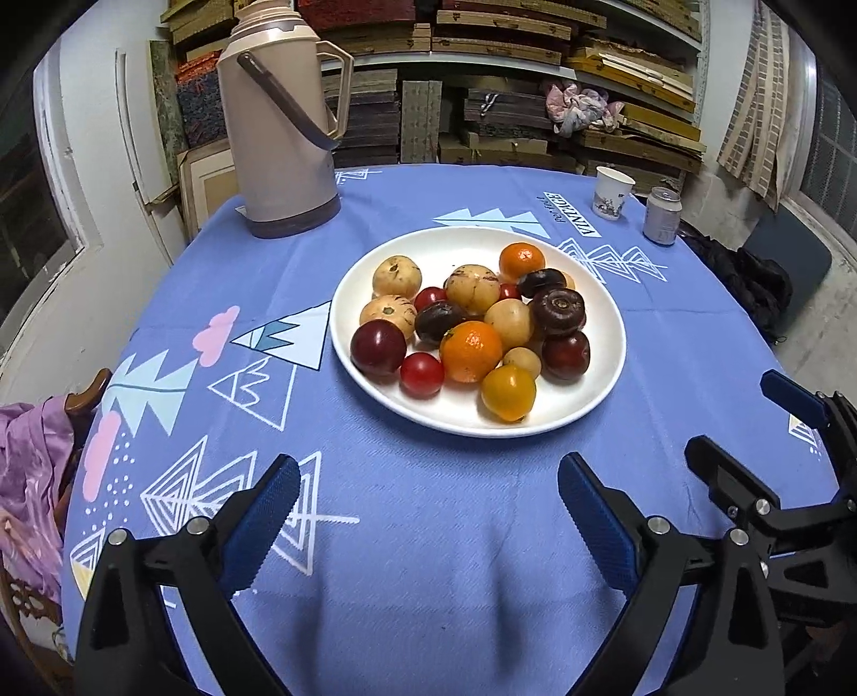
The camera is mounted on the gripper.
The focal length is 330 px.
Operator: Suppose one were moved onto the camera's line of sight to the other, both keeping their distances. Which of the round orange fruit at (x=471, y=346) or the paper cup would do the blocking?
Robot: The round orange fruit.
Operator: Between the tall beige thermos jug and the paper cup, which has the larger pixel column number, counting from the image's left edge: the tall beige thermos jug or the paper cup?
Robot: The paper cup.
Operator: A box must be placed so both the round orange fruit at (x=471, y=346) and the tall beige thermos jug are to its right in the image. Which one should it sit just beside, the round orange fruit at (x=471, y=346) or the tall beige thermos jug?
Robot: The tall beige thermos jug.
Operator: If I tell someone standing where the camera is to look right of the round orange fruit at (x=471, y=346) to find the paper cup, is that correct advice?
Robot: Yes.
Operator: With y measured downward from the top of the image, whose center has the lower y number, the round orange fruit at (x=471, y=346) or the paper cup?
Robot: The paper cup.
